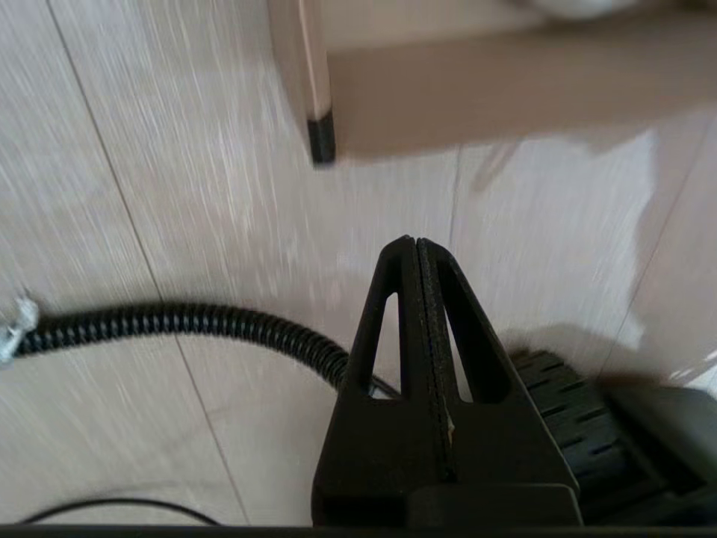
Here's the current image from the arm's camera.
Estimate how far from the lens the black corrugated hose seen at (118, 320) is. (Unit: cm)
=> 29
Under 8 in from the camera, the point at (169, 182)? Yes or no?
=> no
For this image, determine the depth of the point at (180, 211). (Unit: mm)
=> 264
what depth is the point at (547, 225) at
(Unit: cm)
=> 34
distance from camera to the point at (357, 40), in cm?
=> 23
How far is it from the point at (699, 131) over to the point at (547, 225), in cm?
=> 12
